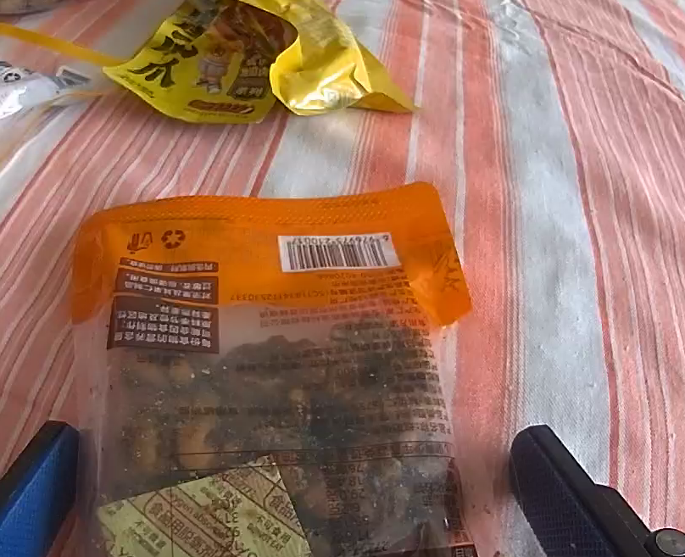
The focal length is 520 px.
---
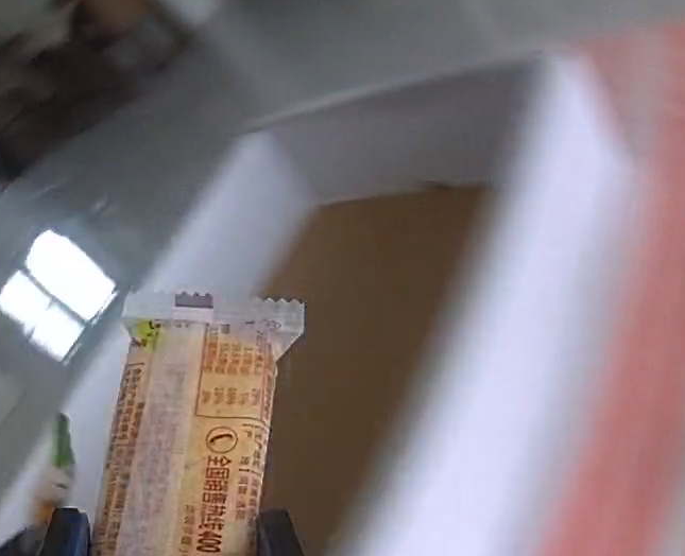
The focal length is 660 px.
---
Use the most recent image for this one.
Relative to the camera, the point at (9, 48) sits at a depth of 4000 mm.
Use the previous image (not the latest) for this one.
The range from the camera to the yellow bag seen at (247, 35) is 187 mm.
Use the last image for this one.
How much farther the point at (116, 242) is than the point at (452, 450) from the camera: 2313 mm.
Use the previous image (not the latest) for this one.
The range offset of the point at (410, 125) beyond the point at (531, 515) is 85 mm.
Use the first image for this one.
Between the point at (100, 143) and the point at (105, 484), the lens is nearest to the point at (105, 484).
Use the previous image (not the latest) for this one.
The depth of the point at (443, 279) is 134 mm.
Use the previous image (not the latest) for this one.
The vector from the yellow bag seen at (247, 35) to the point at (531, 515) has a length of 186 mm.
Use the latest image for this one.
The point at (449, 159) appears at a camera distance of 452 mm.
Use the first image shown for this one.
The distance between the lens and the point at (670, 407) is 123 mm.
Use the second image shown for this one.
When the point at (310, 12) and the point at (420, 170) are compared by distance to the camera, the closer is the point at (420, 170).
